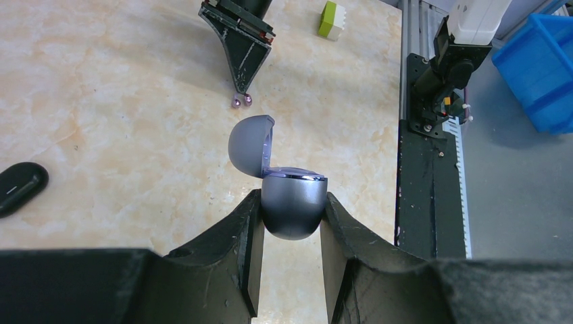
The spot at [424, 47]: how much farther than the spot at [525, 223]? Tell me briefly.
137mm, approximately.
please estimate depth for the spot at [138, 210]
Tell me briefly.
Depth: 343mm.
distance camera the spot at [543, 223]
Tell me briefly.
It's roughly 517mm from the lens.
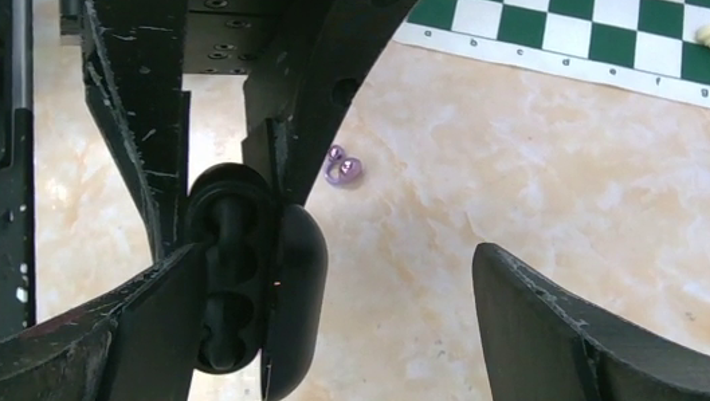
please estimate depth for the spot at [690, 204]
Tell me briefly.
Depth: 423mm.
distance camera the spot at [10, 157]
Tell me briefly.
It's roughly 426mm from the lens.
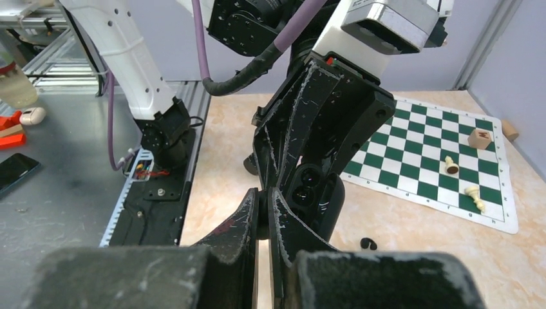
please estimate depth for the spot at [228, 30]
Tell me briefly.
Depth: 274mm.
distance camera the spot at [515, 119]
Tell me briefly.
It's roughly 648mm from the lens.
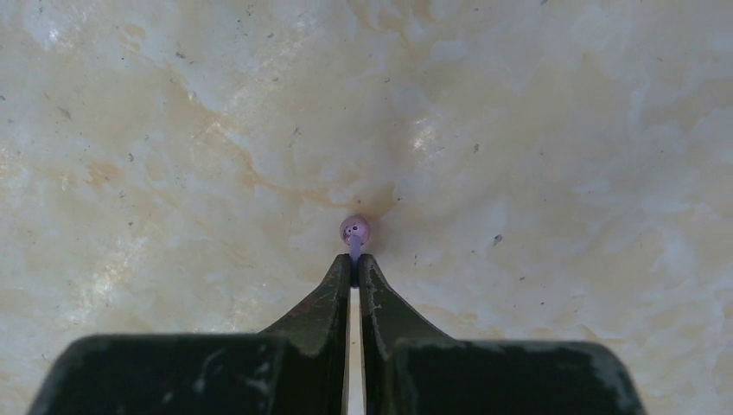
please estimate depth for the spot at [96, 323]
Tell me briefly.
Depth: 186mm.
distance camera the spot at [398, 175]
Tell me briefly.
It's roughly 153mm from the lens.
